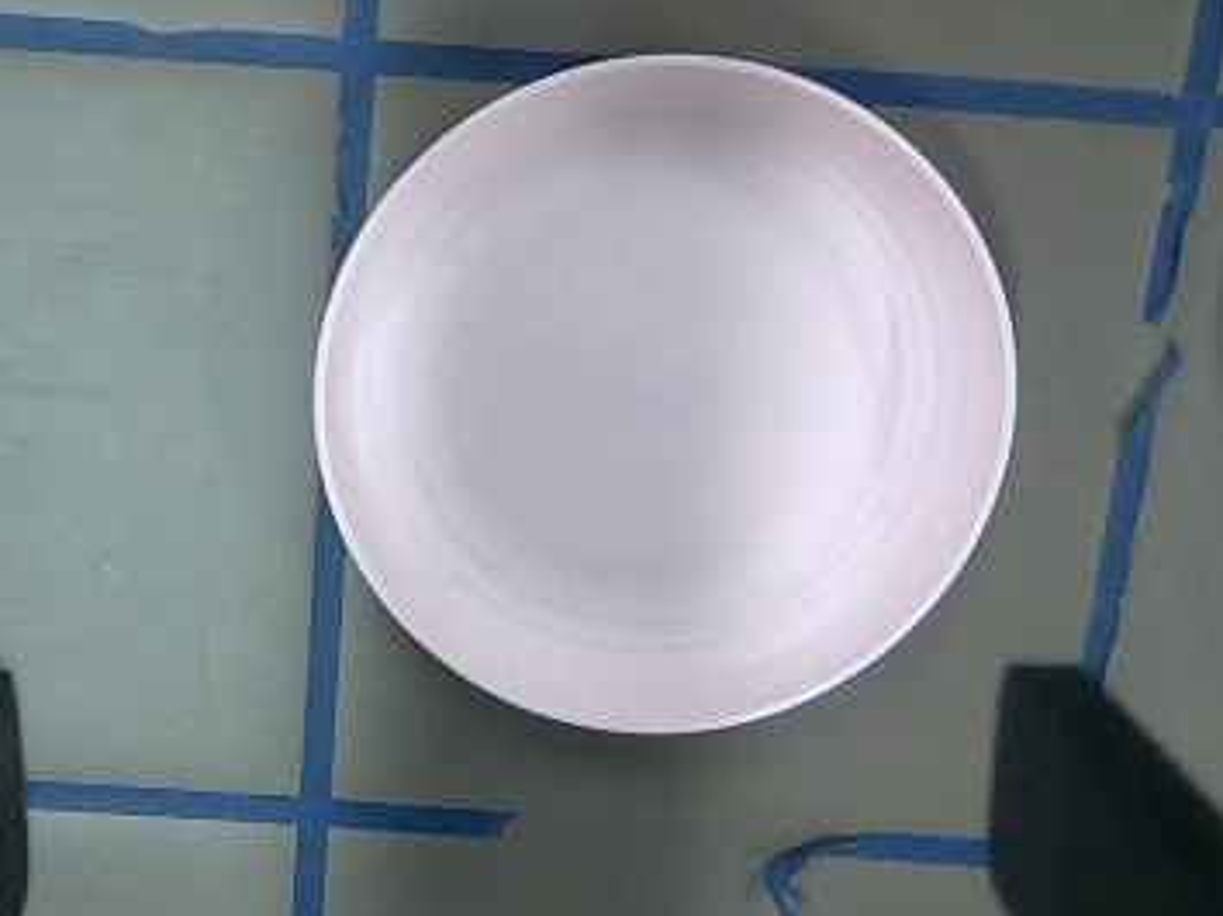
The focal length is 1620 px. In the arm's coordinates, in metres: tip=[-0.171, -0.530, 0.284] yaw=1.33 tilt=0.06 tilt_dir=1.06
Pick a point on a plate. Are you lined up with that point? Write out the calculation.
Plate: at (661, 371)
Where the gripper would land: (396, 228)
Gap right in the image ≈ 0.075 m
Gap up in the image ≈ -0.045 m
Image right, in the arm's axes = (cos(yaw), sin(yaw)) = (cos(1.33), sin(1.33)) = (0.238, 0.971)
Image up, in the arm's axes = (-sin(yaw), cos(yaw)) = (-0.971, 0.238)
Move = gap right × image right + gap up × image up = 0.075 × (0.238, 0.971) + (-0.045) × (-0.971, 0.238) = (0.062, 0.062) m
Target = tip + move = (-0.171, -0.530) + (0.062, 0.062) = (-0.109, -0.468) m
Length of the move = √(0.062² + 0.062²) = 0.088 m
Lined up (within 0.02 m)? 0.088 ≥ 0.02, so no
